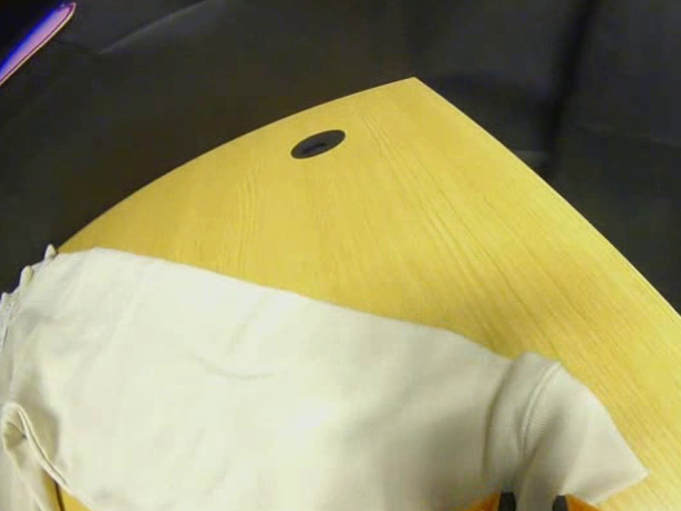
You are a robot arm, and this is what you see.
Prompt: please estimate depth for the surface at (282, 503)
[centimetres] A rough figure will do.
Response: Depth: 15 centimetres.

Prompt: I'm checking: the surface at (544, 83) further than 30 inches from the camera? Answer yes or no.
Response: No

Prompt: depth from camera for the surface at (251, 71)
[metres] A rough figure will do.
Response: I'd estimate 0.47 metres.

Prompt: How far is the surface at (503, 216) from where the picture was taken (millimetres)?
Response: About 254 millimetres from the camera.

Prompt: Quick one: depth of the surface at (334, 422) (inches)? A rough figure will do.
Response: Around 7 inches.

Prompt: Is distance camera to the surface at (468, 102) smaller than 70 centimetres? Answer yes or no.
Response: Yes

